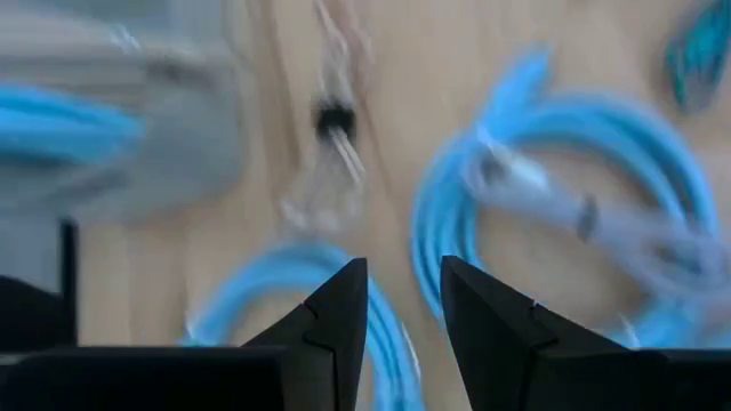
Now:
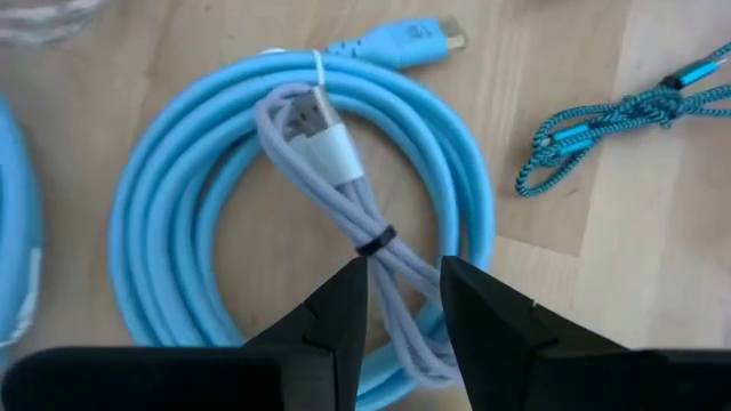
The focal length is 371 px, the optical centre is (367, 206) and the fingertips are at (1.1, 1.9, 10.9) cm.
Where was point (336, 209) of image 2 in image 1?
[544, 211]
